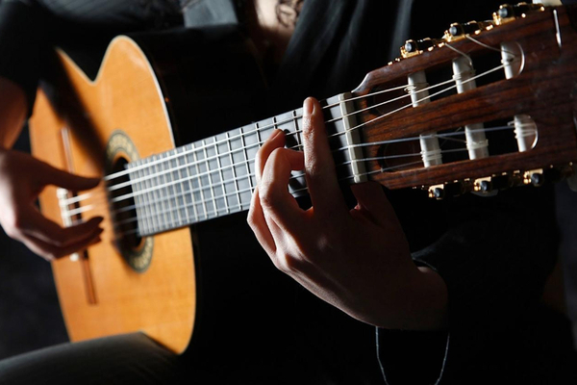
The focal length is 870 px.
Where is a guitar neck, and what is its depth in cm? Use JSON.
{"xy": [229, 168], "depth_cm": 63.7}
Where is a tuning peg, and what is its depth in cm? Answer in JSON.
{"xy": [466, 29], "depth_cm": 51.2}
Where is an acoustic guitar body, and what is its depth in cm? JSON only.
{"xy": [125, 135], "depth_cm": 78.7}
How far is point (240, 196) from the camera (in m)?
0.635
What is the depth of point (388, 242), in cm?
57.4
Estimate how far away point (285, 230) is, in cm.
56.4
